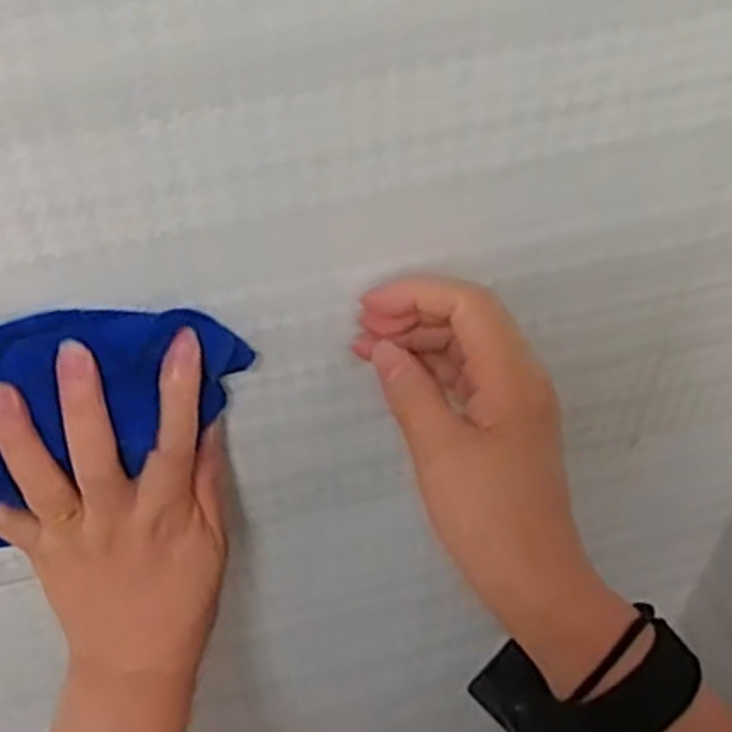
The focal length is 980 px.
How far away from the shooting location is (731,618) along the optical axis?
2.066ft

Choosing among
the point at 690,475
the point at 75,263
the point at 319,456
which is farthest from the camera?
the point at 690,475

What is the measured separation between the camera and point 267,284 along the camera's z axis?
0.43 m

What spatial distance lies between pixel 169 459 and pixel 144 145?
0.396ft

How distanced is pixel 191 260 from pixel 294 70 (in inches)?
3.63

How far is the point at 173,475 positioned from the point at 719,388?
29.0cm

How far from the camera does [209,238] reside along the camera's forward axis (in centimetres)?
40.8

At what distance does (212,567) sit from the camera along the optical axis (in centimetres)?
41.1

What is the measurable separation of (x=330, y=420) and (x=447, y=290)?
103 millimetres

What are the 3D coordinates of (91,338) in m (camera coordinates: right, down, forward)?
(-0.098, -0.010, 0.344)

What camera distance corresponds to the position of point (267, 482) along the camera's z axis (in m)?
0.46

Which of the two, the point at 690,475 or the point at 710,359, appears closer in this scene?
the point at 710,359

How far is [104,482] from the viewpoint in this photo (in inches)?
14.45

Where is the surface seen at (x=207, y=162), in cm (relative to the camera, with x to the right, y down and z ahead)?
(-6.3, -8.0, 38.3)

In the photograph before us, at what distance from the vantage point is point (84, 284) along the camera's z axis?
40.5cm

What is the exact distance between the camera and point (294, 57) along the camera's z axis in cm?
36.3

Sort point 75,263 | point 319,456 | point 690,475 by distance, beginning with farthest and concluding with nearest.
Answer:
point 690,475 > point 319,456 > point 75,263

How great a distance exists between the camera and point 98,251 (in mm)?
396

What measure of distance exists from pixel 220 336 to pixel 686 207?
0.638ft

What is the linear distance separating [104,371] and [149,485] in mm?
55

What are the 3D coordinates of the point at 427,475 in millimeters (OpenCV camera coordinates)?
(22, 39, 356)

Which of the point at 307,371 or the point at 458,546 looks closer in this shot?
the point at 458,546
